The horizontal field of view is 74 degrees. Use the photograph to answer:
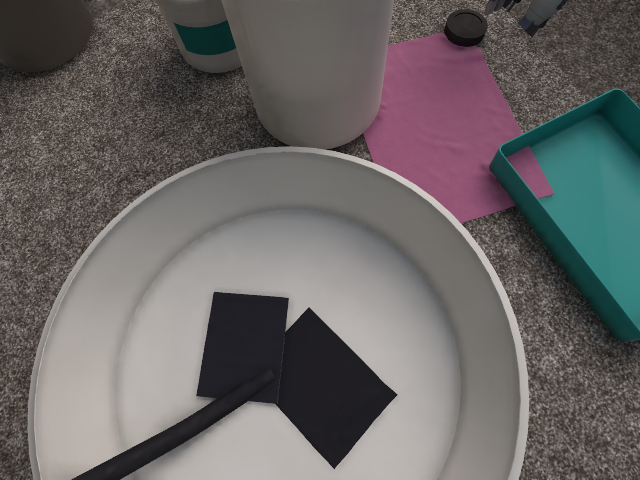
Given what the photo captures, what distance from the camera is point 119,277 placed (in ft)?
2.945

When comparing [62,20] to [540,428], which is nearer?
[540,428]

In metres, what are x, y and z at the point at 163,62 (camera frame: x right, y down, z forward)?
(-0.441, -0.501, 1.203)

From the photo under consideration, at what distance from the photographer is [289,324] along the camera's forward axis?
924 mm

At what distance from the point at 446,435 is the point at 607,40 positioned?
223.9 centimetres

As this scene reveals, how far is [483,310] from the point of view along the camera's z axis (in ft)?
2.647

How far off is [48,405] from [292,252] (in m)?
0.542

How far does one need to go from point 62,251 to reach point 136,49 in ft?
2.021

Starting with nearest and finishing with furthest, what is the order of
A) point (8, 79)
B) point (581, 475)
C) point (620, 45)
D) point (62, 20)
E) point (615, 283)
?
point (581, 475) → point (615, 283) → point (62, 20) → point (8, 79) → point (620, 45)

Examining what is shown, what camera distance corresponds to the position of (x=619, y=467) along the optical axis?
80.7cm

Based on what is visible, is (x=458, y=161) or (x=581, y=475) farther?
(x=458, y=161)

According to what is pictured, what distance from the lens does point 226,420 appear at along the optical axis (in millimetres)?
865

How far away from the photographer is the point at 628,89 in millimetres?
2028

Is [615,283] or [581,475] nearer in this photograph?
[581,475]

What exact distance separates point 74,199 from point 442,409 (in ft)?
3.238

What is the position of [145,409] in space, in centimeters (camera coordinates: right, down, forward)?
(-35.8, 34.8, 87.5)

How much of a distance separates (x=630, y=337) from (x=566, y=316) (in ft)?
0.374

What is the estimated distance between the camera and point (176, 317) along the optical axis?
940mm

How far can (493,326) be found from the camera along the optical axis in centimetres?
78.3

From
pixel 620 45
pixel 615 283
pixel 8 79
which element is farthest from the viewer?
pixel 620 45

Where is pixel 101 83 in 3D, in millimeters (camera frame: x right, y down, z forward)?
(-609, -436, 1189)

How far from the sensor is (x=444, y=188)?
1.020 metres

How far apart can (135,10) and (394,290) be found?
112.5 centimetres
